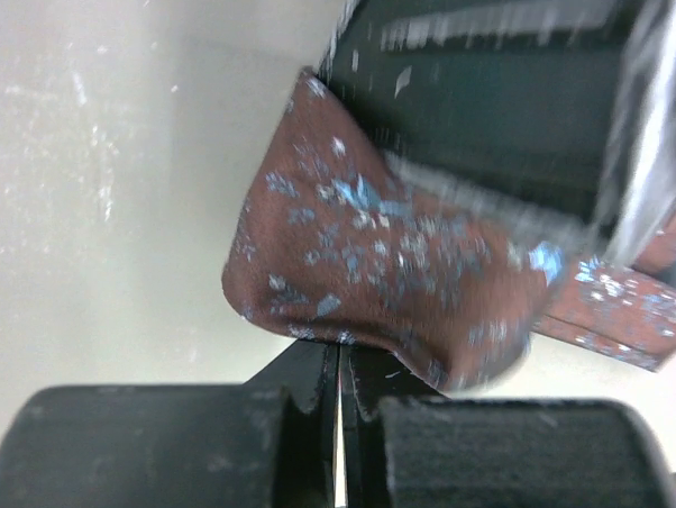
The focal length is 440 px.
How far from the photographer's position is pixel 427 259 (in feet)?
0.333

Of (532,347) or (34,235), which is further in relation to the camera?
(532,347)

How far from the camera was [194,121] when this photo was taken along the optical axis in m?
0.142

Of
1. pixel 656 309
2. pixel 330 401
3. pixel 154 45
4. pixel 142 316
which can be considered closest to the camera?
pixel 330 401

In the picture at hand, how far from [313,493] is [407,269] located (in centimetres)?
5.4

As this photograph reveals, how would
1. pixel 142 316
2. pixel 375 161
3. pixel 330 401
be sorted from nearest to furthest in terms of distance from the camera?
pixel 330 401 < pixel 375 161 < pixel 142 316

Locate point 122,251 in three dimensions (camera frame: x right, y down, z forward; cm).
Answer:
(-7.2, -0.1, 14.6)

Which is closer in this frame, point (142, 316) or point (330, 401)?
point (330, 401)

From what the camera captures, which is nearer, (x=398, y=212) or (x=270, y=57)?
(x=398, y=212)

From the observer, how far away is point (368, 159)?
99 mm

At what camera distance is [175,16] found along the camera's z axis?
0.436 feet

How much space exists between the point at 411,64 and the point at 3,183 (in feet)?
0.416

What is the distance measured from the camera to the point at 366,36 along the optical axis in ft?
0.302

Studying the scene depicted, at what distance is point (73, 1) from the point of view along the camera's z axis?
12.5cm

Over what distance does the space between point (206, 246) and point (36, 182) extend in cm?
5.5

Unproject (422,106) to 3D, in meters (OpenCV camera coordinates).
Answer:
(0.016, -0.027, 0.082)

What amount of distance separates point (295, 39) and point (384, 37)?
68 millimetres

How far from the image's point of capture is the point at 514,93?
0.207 feet

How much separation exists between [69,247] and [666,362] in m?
0.276

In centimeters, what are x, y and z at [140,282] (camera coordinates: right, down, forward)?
(-6.8, 1.0, 15.1)

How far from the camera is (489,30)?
0.211 ft

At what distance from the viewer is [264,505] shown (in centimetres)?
3.2

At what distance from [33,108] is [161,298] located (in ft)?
0.230
